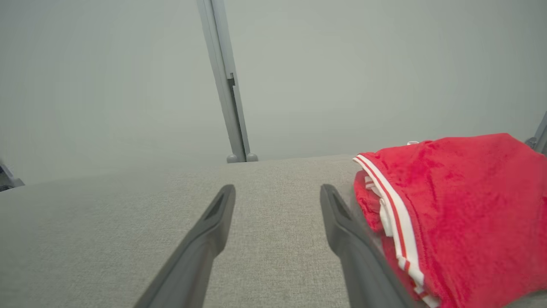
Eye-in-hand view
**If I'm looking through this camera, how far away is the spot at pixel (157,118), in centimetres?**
About 70.1 centimetres

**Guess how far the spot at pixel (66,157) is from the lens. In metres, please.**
About 0.790 metres

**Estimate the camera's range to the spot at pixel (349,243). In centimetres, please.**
About 7.7 centimetres

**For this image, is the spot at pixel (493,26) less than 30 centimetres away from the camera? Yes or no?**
No

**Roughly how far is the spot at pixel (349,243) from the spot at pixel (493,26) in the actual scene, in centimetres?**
About 81.5 centimetres

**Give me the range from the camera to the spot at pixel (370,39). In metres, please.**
About 0.555 metres

